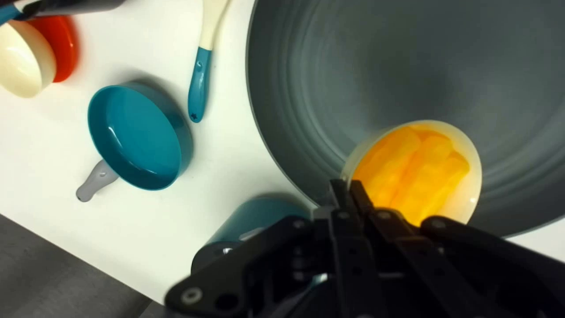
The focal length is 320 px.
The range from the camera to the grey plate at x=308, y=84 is 0.259 meters.
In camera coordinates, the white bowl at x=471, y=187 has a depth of 0.178 meters.
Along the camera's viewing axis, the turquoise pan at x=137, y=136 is 0.345 meters out.
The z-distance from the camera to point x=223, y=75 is 0.286 meters.
